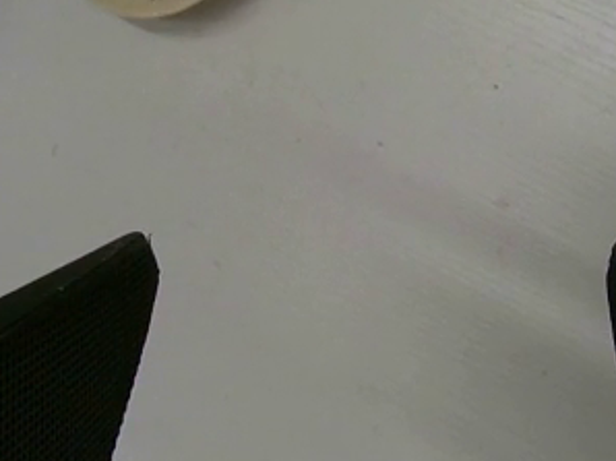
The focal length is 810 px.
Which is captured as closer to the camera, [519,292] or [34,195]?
[519,292]

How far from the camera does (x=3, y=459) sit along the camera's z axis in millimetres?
102

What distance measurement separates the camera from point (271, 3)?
39.6 cm

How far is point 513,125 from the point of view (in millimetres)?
346

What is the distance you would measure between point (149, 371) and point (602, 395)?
251mm

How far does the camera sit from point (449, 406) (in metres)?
0.385

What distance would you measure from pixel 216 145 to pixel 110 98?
7.3 centimetres

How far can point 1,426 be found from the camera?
101 mm

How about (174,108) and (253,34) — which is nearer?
(253,34)

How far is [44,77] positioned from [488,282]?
28.1 centimetres

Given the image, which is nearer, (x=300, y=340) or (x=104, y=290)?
(x=104, y=290)

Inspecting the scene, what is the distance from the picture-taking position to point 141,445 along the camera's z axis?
1.600 feet

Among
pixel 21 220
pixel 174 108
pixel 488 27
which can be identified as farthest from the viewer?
pixel 21 220

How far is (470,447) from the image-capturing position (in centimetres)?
38.4

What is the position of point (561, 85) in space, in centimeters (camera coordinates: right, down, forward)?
(10.8, -6.2, 33.2)

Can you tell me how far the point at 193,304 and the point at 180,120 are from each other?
0.099 m

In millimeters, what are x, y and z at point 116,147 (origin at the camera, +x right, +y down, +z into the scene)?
(-104, -46, 460)

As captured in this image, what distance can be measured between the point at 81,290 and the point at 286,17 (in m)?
0.294

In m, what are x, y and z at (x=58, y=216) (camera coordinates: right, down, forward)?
(-0.142, -0.009, 0.490)

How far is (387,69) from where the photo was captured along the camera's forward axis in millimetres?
371

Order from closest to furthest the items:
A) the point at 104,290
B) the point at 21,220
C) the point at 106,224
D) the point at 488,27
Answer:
1. the point at 104,290
2. the point at 488,27
3. the point at 106,224
4. the point at 21,220

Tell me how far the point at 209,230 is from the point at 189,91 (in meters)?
0.073

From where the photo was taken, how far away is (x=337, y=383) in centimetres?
41.4
